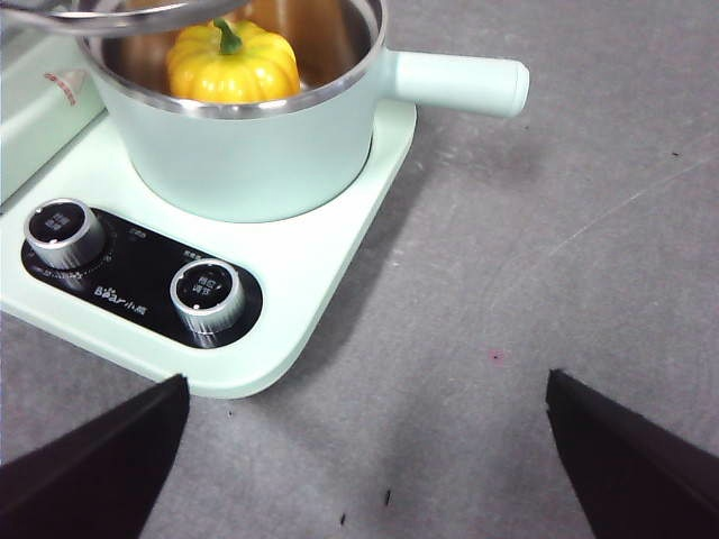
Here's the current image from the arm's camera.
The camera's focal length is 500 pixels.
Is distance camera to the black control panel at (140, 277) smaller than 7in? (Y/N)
N

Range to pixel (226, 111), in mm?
I'd say 227mm.

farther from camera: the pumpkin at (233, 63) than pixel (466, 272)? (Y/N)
N

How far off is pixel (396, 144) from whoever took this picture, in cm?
Roughly 34.1cm from the viewpoint.

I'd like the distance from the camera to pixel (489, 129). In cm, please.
Roughly 43.7cm from the viewpoint.

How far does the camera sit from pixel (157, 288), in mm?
Estimated at 267mm.

